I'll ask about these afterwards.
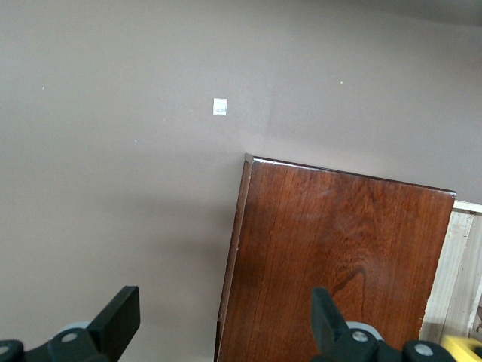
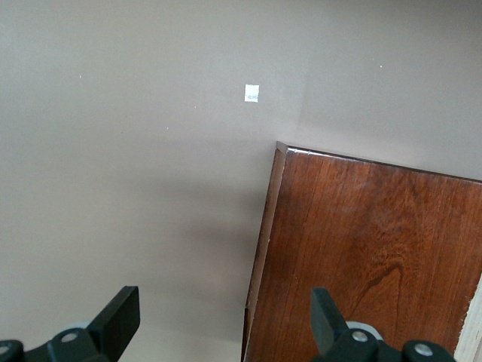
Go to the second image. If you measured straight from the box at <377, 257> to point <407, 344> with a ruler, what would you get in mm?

Roughly 269 mm.

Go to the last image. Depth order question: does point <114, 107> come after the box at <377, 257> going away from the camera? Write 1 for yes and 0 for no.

1

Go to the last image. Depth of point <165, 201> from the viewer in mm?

It's 562 mm away.

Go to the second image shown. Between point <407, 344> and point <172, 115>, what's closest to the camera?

That would be point <407, 344>.

